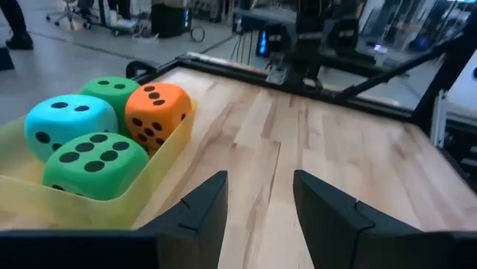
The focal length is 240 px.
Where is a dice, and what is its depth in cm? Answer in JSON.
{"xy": [93, 168], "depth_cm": 23.0}
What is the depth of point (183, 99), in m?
0.39
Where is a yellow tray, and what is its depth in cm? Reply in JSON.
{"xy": [68, 210], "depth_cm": 23.2}
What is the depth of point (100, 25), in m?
4.38
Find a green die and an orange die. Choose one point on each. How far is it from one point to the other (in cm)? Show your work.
Green die: pixel (113, 89), depth ≈ 37.8 cm
Orange die: pixel (158, 104), depth ≈ 35.5 cm
Offset across the image ≈ 8.4 cm
Depth offset = 37.8 − 35.5 = 2.3 cm
Distance = √(offset across the image² + depth offset²) = √(8.4² + 2.3²) = 8.7 cm
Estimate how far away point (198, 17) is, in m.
5.49
